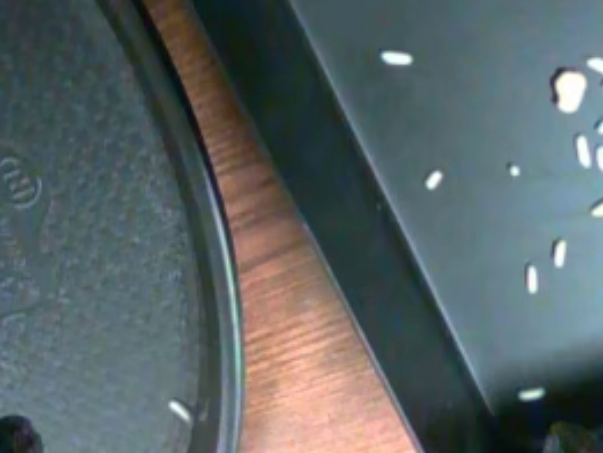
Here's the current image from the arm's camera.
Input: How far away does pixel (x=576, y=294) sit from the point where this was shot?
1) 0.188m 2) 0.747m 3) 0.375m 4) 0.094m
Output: 1
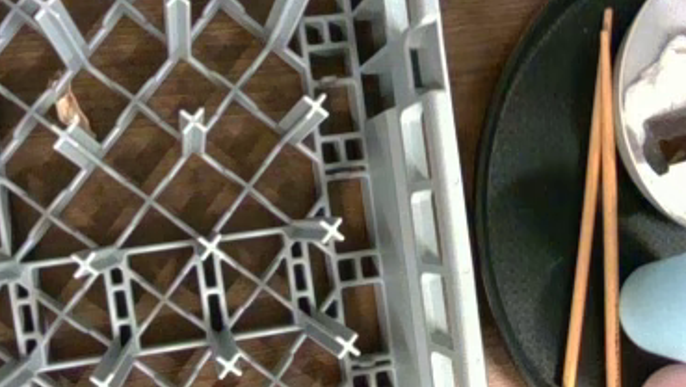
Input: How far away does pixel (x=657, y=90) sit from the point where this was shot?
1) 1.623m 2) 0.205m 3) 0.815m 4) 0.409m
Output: 4
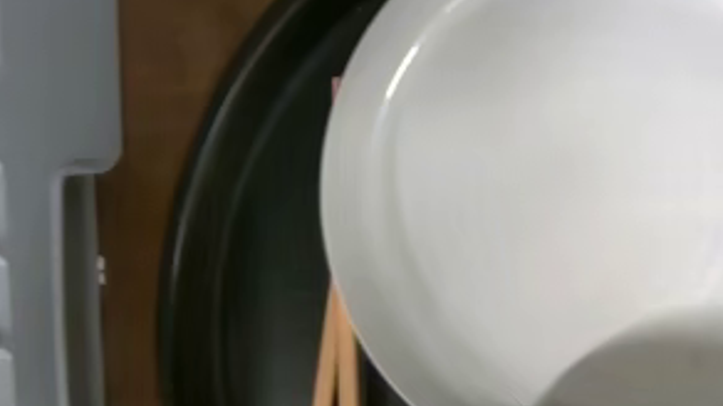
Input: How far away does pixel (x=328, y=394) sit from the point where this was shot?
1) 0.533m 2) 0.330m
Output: 2
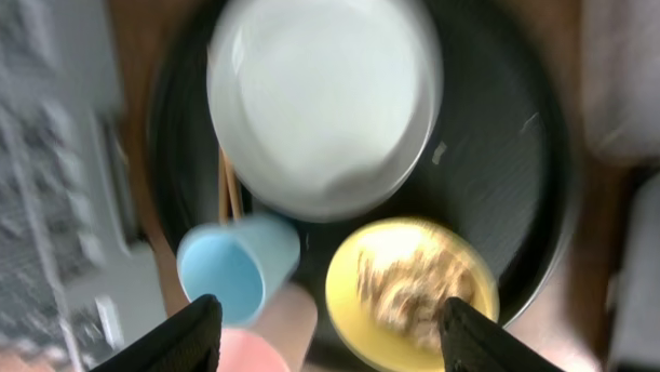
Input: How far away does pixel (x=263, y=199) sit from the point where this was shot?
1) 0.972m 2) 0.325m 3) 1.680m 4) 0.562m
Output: 2
